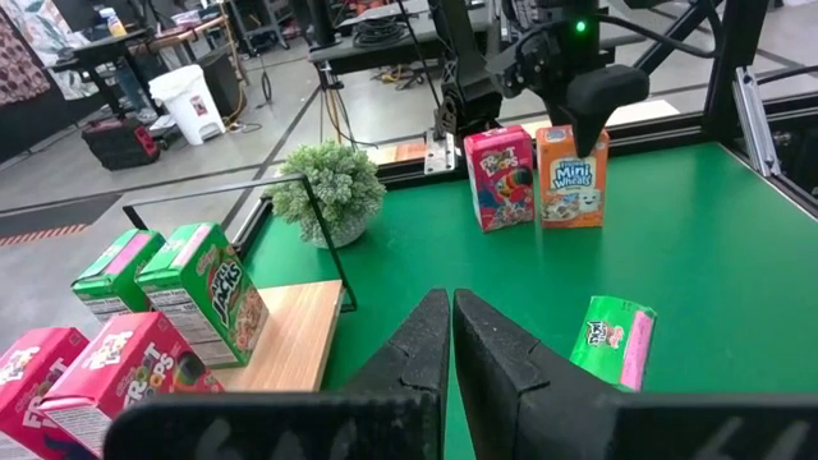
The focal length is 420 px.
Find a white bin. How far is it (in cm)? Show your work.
Location: (180, 91)
Edge pixels: (172, 72), (201, 143)
Apparent span = sqrt((201 - 172)**2 + (143 - 72)**2) = 77 px
Real span ~ 61.2 cm
Distance = focal length * real span / apparent span = 420 * 61.2 / 77 = 333.8 cm
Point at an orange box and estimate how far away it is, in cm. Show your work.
Location: (571, 174)
Edge pixels: (540, 176), (605, 176)
Apparent span = 605 - 540 = 65 px
Real span ~ 7.3 cm
Distance = focal length * real span / apparent span = 420 * 7.3 / 65 = 47.2 cm
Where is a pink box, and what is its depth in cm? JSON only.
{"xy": [499, 147], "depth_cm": 48.2}
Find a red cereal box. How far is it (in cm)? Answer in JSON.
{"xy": [137, 363], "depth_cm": 26.3}
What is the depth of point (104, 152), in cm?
345.1
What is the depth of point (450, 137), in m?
0.75
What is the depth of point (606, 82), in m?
0.35
